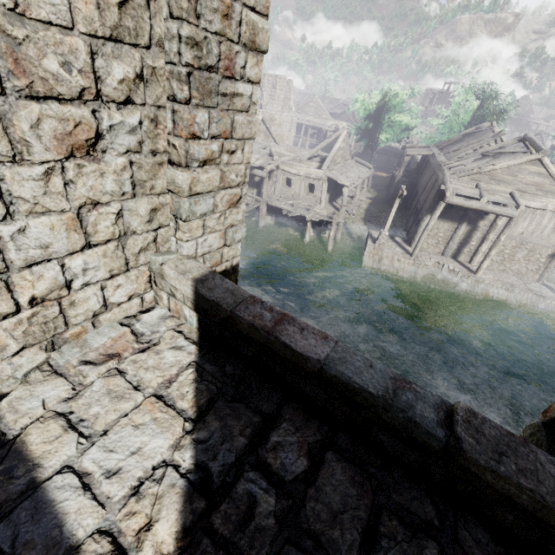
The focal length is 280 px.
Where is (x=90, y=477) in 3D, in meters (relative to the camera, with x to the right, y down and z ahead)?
(-1.59, 1.70, 2.36)

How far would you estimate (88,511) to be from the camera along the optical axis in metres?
2.19

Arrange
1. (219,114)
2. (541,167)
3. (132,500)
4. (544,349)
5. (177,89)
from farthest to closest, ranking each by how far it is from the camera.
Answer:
(541,167)
(544,349)
(219,114)
(177,89)
(132,500)

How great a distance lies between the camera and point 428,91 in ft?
260

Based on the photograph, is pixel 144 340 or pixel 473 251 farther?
pixel 473 251

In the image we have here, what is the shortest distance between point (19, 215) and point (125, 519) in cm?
269

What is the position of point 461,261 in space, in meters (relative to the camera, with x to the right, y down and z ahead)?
(15.05, -1.31, 22.66)

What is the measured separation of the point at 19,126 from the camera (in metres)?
2.19

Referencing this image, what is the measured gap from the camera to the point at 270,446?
9.22 ft

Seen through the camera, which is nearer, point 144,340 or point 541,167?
point 144,340

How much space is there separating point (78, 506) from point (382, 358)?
1383 cm

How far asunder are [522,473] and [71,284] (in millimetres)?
4629

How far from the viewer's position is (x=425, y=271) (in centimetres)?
2220

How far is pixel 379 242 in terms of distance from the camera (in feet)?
72.8

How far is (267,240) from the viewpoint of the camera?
2444 cm

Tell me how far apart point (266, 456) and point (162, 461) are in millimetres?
966

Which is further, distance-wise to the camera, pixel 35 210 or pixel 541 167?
pixel 541 167

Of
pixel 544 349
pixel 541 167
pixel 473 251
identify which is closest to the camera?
pixel 544 349

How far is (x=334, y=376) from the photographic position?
2.82 m

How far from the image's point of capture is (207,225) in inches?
161

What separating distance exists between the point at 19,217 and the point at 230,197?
8.06 ft

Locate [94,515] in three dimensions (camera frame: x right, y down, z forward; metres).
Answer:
(-1.43, 1.86, 2.17)

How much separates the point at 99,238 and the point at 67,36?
177cm
